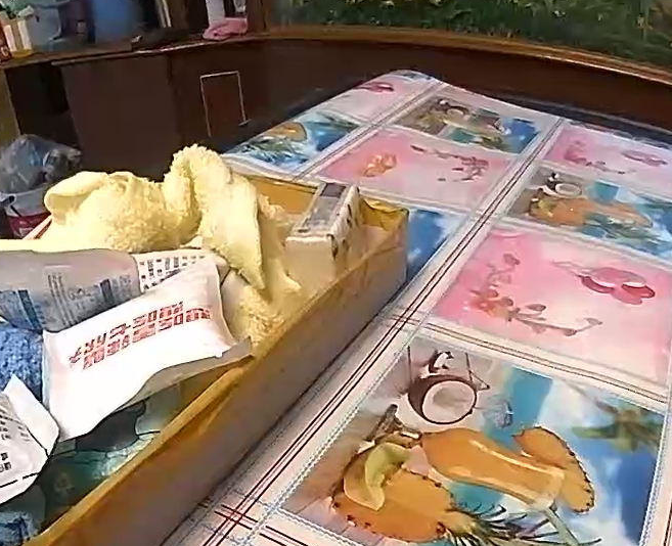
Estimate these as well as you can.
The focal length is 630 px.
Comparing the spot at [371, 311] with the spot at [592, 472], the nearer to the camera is the spot at [592, 472].
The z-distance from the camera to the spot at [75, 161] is 6ft.
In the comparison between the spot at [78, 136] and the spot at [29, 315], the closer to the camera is the spot at [29, 315].
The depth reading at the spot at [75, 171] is 6ft.
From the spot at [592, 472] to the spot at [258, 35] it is 5ft.
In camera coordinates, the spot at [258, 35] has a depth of 5ft.
